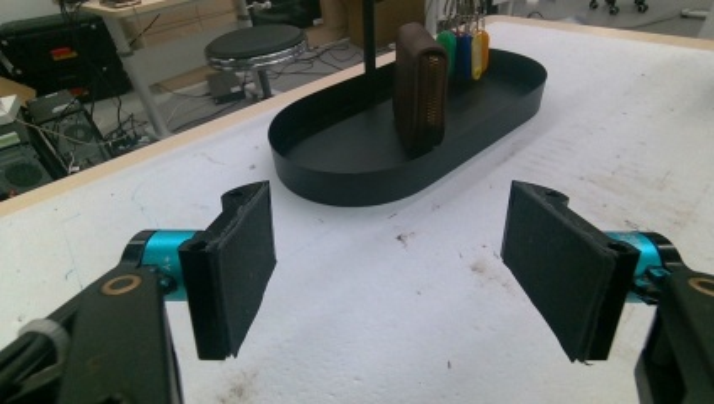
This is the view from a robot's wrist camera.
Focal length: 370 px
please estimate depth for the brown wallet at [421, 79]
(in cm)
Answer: 25.9 centimeters
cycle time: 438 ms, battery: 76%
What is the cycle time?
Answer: 438 ms
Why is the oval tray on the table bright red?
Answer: It isn't red; the tray is black.
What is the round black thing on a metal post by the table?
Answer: It is a stool with a round padded seat.
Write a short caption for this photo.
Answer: An open robot gripper faces a black tray holding a wallet and colorful key tags on a white table.
